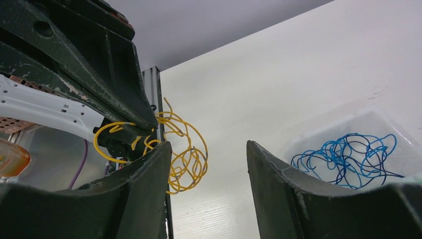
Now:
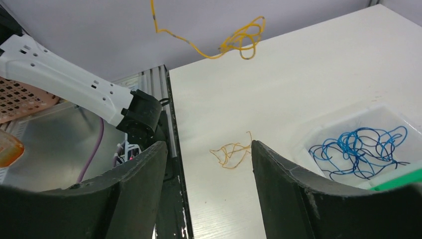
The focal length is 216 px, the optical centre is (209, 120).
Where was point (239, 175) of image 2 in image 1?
[221, 184]
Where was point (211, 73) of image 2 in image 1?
[200, 73]
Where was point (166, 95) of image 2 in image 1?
[156, 99]
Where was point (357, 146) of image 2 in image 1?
[345, 153]
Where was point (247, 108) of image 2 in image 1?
[233, 111]
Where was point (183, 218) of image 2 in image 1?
[166, 230]
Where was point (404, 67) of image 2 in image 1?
[411, 55]
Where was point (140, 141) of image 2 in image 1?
[121, 155]
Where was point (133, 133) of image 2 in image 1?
[112, 148]
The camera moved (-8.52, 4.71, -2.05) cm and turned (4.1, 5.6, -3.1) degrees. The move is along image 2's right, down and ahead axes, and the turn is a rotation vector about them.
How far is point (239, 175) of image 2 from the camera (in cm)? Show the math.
In image 1: (221, 184)
Lens distortion: small
Corrected for the turn = (221, 184) rotated by (-4.1, -5.6, 3.1) degrees = (196, 201)
Shift in x = 196 - 239 = -43 px
Pixels from centre = 196 - 209 = -13 px
Depth = (focal length * move right - pixels from centre * move ahead) / shift = (216 * (-8.52) - (-13) * (-2.05)) / (-43) = (-1840.32 - 26.65) / (-43) = -1866.97 / (-43) = 43.4 cm
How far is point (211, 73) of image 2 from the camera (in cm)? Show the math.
In image 1: (200, 73)
Lens distortion: small
Corrected for the turn = (200, 73) rotated by (-4.1, -5.6, 3.1) degrees = (181, 88)
Shift in x = 181 - 211 = -30 px
Pixels from centre = 181 - 209 = -28 px
Depth = (focal length * move right - pixels from centre * move ahead) / shift = (216 * (-8.52) - (-28) * (-2.05)) / (-30) = (-1840.32 - 57.4) / (-30) = -1897.72 / (-30) = 63.3 cm
